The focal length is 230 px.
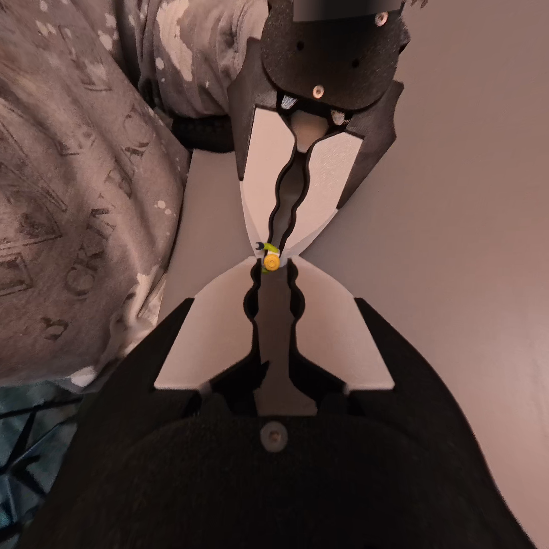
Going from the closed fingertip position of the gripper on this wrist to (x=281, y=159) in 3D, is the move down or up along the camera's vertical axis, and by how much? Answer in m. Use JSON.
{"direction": "up", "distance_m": 0.061}

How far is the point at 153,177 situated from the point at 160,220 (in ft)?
0.173

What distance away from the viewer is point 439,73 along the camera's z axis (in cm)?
19.9

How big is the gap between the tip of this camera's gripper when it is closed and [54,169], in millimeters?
223

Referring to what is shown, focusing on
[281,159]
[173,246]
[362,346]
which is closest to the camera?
[362,346]

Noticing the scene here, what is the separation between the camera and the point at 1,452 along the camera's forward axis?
1.737 metres

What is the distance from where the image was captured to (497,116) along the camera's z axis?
6.76 inches

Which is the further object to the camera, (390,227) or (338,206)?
(390,227)

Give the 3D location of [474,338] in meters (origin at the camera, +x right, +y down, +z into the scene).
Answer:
(0.131, 0.042, 0.151)

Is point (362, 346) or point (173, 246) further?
point (173, 246)

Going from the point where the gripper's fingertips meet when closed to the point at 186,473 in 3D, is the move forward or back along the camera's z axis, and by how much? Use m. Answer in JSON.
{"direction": "back", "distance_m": 0.100}

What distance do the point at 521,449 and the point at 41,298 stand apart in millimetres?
363

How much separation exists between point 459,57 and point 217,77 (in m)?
0.229

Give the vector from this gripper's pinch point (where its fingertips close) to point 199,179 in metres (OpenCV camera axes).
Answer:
(-0.106, -0.125, 0.182)

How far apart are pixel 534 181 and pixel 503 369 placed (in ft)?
0.412

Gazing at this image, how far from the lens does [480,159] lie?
0.171 metres

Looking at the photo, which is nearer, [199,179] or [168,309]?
[168,309]

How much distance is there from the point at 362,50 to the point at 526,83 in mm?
148

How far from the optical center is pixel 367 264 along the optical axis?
19.3cm

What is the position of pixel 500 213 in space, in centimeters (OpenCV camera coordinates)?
(15.5, -4.2, 15.8)

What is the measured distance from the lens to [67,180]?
0.704ft

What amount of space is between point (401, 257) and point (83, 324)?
317mm

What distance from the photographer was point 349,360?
7.0cm

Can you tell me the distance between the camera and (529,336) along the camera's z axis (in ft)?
0.455

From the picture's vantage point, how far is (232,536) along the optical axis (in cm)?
3.7

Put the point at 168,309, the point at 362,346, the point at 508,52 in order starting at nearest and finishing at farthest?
the point at 362,346
the point at 508,52
the point at 168,309

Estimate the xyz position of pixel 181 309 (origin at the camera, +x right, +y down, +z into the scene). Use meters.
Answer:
(-0.036, 0.013, 0.089)
